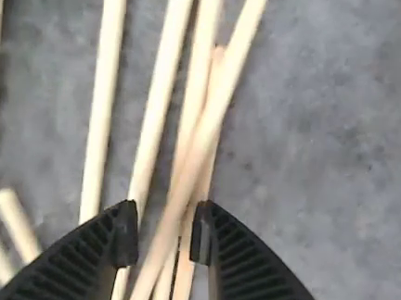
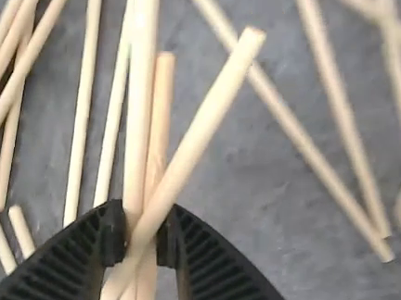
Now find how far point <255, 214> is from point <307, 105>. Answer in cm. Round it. 6
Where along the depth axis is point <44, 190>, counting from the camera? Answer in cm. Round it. 20
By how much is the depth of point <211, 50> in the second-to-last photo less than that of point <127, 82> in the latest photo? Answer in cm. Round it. 8
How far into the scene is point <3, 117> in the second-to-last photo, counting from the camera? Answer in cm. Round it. 12
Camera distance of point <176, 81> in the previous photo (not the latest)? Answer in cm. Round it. 12
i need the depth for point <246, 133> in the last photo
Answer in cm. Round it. 21
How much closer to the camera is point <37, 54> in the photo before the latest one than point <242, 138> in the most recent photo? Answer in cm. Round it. 9
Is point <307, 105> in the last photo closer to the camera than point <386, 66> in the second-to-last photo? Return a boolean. False
